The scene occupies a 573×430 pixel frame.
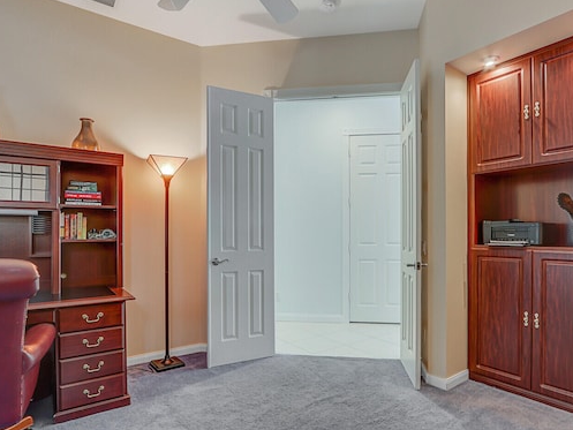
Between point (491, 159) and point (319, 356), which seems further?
point (319, 356)

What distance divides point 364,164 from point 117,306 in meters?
3.24

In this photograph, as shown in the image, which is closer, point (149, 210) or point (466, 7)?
point (466, 7)

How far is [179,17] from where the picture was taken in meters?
3.24

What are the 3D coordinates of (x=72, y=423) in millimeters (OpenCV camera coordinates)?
(-1233, 1202, 2310)

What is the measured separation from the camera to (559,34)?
230 cm

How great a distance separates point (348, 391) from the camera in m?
2.71

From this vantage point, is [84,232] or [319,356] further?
[319,356]

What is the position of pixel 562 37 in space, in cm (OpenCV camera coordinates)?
(167, -108, 234)

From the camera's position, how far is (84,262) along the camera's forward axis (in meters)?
3.02

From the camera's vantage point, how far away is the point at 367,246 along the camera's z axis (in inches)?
187

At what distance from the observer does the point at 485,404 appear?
2.46m

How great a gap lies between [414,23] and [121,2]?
2.31m

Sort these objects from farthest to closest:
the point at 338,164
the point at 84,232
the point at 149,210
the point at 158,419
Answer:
the point at 338,164 > the point at 149,210 > the point at 84,232 > the point at 158,419

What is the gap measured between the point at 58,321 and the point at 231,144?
180 centimetres

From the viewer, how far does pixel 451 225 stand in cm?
279

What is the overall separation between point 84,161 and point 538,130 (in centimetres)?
307

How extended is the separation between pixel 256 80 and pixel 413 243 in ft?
6.73

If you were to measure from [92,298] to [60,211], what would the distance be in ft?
2.23

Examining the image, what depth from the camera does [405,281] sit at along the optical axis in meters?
3.14

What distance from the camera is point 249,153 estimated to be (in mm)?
3454

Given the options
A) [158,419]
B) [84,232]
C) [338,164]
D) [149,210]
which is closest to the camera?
[158,419]

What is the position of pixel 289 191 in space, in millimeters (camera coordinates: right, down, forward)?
(47, -288, 4920)
